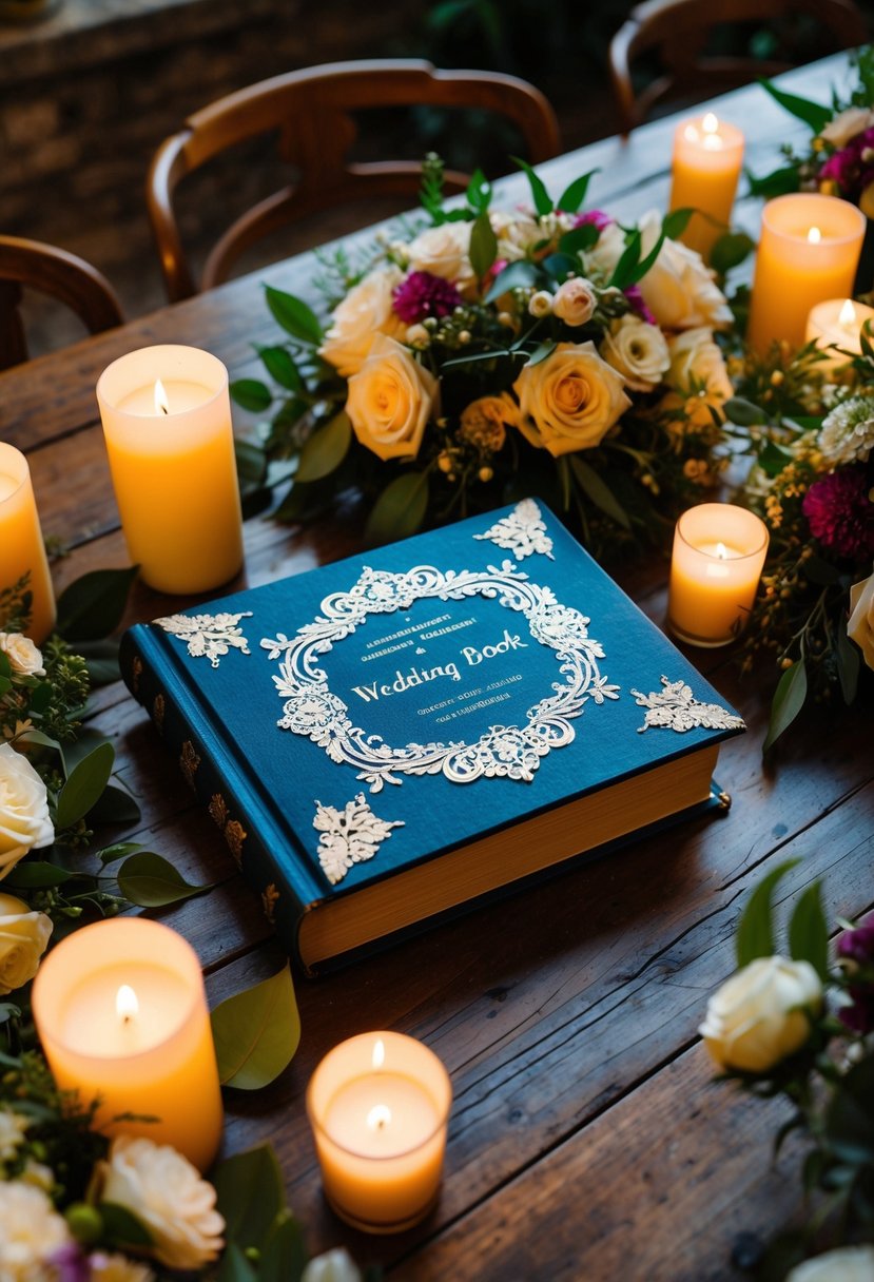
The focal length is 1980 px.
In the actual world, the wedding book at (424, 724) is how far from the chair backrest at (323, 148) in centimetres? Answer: 79.3cm
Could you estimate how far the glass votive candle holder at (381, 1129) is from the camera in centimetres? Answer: 93.3cm
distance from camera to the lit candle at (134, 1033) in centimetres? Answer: 92.1cm
